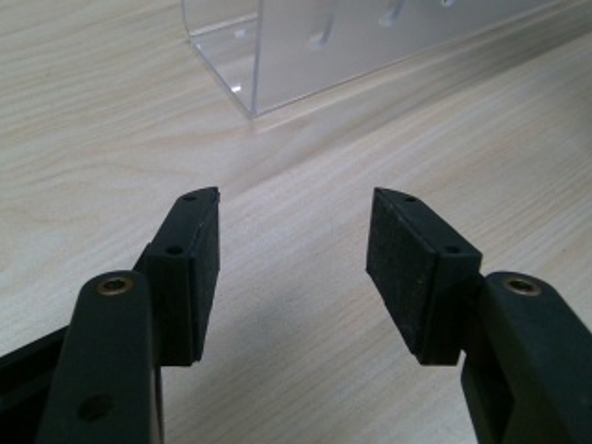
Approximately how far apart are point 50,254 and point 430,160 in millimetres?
179

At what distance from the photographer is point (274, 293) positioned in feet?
0.523

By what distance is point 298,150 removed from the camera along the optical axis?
0.652ft

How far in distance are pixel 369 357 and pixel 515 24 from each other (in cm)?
25.3

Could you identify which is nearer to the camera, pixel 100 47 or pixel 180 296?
pixel 180 296

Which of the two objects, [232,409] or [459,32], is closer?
[232,409]

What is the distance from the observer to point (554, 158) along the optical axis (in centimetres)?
21.8

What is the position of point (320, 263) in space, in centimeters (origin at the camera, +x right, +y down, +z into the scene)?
(1.0, 1.7, 17.0)

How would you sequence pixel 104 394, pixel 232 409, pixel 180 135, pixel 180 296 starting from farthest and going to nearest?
pixel 180 135 → pixel 232 409 → pixel 180 296 → pixel 104 394

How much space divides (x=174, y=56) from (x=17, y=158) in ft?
0.331

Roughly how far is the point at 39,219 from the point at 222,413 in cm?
11.0

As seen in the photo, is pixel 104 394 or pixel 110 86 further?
pixel 110 86

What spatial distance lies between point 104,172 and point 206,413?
4.45 inches

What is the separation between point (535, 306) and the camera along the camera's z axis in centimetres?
6.8

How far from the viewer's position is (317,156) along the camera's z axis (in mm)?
198

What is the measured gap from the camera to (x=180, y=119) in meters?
0.199

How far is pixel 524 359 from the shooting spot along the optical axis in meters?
0.058

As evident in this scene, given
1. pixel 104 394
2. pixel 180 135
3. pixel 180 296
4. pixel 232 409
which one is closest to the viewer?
pixel 104 394

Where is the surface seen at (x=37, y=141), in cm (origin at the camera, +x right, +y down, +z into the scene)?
(-12.2, -3.8, 18.0)

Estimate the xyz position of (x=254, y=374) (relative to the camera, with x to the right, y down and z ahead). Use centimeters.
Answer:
(-1.5, 5.5, 14.2)

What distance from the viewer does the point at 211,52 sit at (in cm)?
22.7

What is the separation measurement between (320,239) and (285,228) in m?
0.016

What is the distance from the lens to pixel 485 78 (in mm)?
244
